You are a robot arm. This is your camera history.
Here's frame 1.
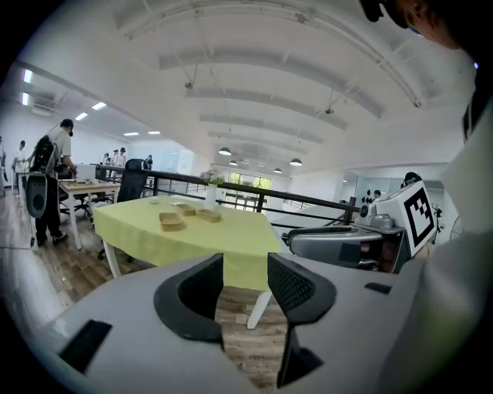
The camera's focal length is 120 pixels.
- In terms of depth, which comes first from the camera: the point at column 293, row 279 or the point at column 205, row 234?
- the point at column 293, row 279
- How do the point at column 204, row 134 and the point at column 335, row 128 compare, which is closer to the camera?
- the point at column 335, row 128
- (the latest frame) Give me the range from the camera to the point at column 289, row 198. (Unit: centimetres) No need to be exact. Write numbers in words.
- one hundred thirty-five centimetres
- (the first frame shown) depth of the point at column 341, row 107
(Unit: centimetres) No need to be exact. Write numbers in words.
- two hundred thirty-two centimetres
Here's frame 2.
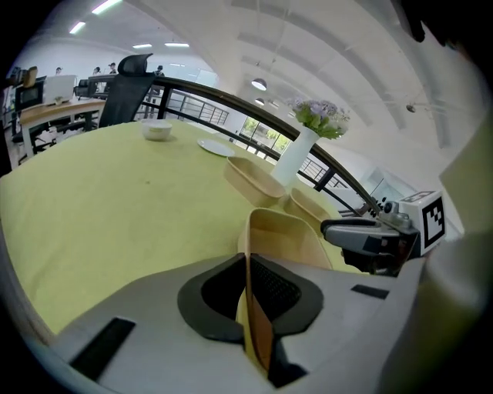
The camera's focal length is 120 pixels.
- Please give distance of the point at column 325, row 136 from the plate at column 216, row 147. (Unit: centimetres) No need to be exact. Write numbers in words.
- forty-one centimetres
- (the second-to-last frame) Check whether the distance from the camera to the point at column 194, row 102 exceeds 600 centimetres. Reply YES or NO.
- NO
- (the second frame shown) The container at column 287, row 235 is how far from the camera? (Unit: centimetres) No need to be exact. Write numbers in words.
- seventeen centimetres
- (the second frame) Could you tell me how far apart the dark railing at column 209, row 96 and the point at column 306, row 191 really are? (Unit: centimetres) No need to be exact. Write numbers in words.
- eighty-four centimetres
